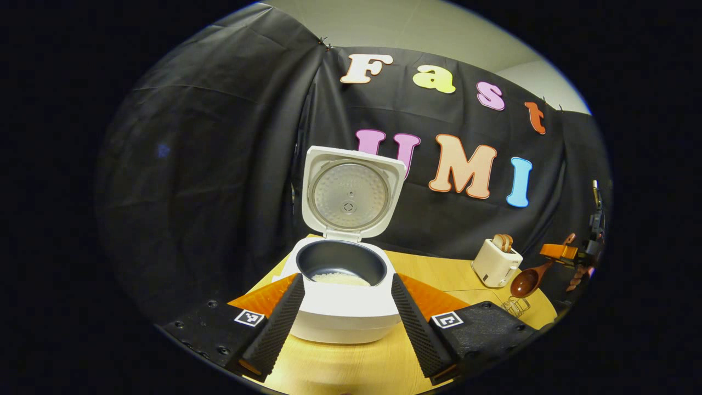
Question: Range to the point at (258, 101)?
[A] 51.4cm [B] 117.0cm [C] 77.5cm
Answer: A

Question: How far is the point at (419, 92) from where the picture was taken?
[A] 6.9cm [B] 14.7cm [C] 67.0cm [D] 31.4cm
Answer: C

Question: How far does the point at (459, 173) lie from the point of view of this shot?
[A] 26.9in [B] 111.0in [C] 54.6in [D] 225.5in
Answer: A

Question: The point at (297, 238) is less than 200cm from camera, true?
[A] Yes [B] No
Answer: A

